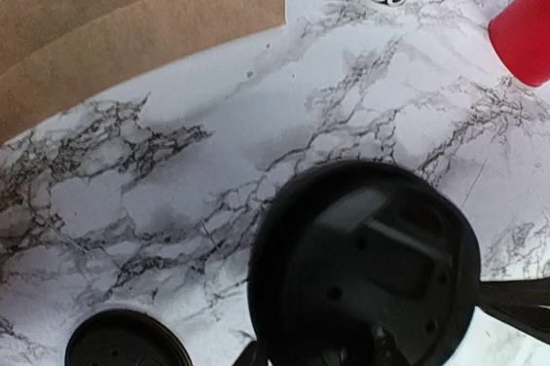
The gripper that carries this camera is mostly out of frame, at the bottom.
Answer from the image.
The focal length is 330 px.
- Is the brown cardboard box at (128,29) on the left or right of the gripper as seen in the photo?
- left
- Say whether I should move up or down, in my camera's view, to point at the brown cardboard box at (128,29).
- up
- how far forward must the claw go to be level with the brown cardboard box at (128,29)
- approx. 13.7 centimeters
